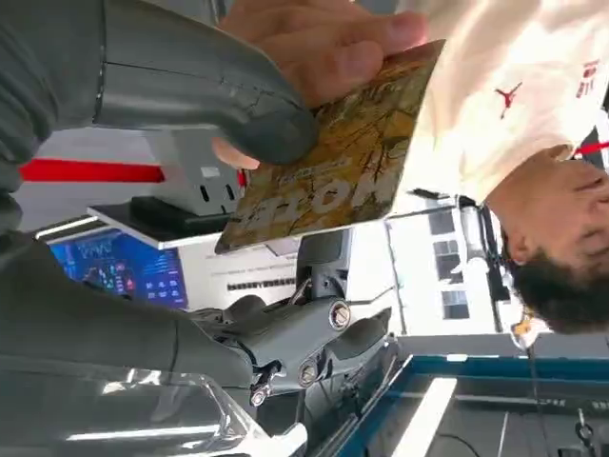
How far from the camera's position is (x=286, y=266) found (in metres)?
5.941

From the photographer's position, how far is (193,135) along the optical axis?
1140 mm

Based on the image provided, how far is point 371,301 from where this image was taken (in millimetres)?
5505

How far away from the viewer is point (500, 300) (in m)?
5.440
